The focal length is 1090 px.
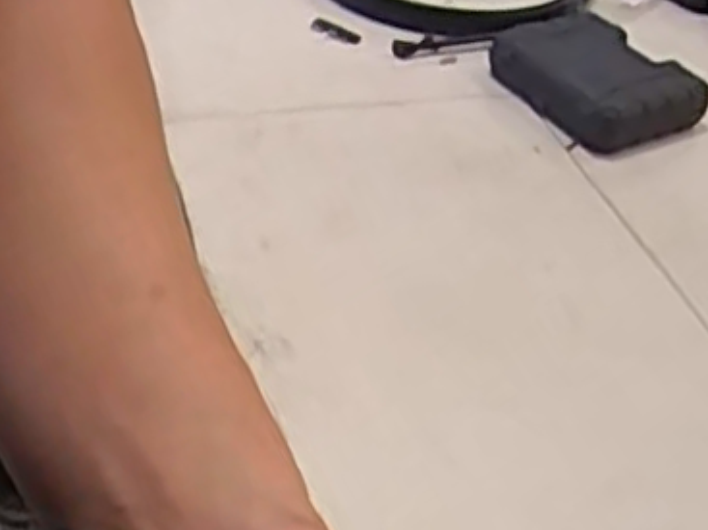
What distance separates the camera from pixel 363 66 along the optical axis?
4.953 feet

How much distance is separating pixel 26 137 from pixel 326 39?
126.9 centimetres

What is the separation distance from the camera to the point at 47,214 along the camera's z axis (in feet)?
0.974

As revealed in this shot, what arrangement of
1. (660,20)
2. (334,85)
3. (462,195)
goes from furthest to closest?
(660,20) → (334,85) → (462,195)

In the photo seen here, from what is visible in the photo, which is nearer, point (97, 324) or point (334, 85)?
point (97, 324)

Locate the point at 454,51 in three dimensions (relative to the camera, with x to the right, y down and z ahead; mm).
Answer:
(139, -297, 1515)

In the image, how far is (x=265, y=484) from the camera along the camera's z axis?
268 mm

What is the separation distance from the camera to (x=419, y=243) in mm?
1265

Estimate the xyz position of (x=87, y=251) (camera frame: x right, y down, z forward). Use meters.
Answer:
(-0.072, -0.004, 0.294)

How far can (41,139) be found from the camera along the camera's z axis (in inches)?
11.92

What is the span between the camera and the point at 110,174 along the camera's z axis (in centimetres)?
30.4

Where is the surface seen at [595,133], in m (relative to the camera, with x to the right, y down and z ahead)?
(0.299, -0.163, 1.367)

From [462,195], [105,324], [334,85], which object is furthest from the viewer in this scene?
[334,85]

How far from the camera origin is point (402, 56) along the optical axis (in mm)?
1524

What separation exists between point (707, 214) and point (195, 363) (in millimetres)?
1190

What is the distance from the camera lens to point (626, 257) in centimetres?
122.6

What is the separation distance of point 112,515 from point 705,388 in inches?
35.86

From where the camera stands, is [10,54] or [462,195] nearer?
[10,54]

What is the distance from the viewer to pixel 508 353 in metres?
1.131

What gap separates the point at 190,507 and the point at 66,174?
10.0cm

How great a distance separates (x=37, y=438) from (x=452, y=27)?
1.354 meters
